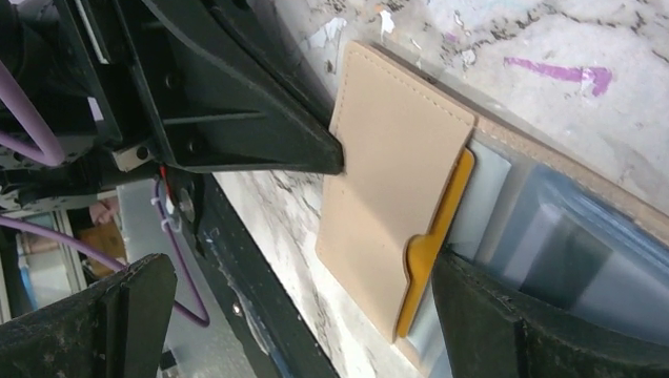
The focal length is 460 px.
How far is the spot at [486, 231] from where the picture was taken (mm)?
roughly 136 millimeters
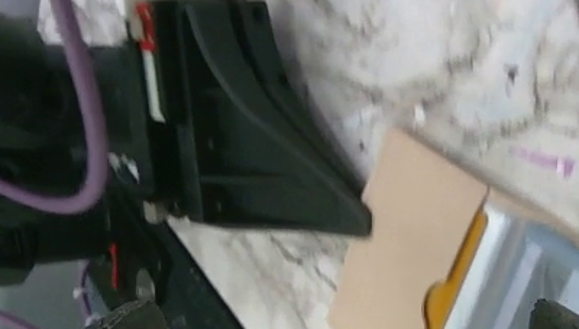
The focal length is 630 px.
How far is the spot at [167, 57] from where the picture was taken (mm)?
roughly 278 millimeters
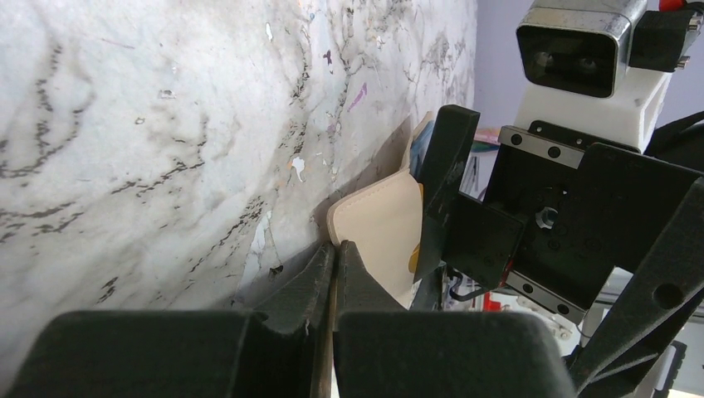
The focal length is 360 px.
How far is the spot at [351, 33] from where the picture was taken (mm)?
roughly 157 millimeters
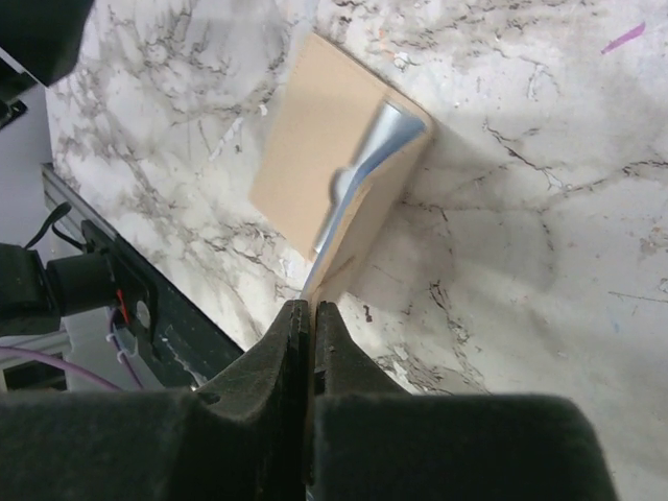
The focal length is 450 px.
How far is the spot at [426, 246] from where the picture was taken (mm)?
roughly 201 millimeters
